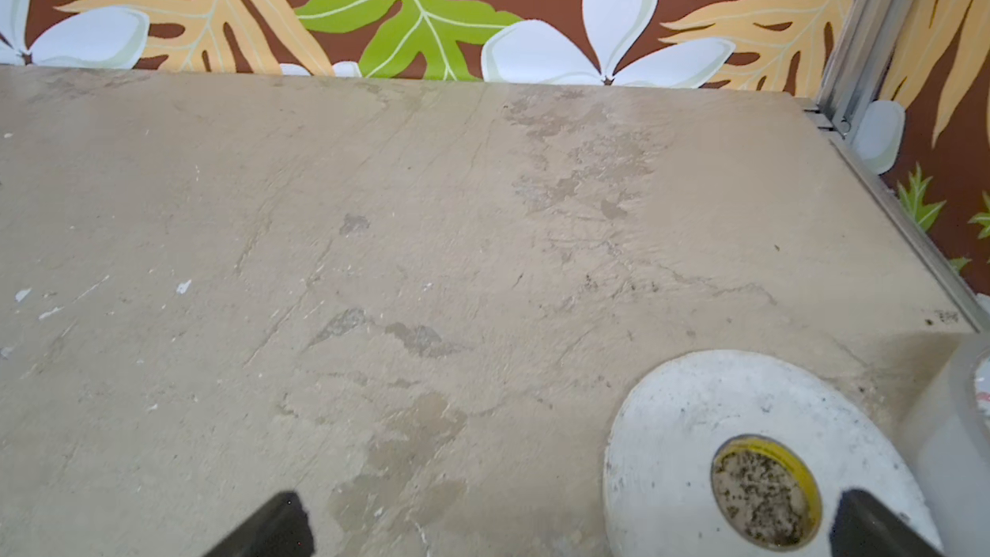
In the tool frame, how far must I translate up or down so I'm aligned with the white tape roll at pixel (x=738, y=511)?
You'd move 9.3cm down.

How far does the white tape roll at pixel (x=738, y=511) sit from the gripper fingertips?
It measures 13.2cm.

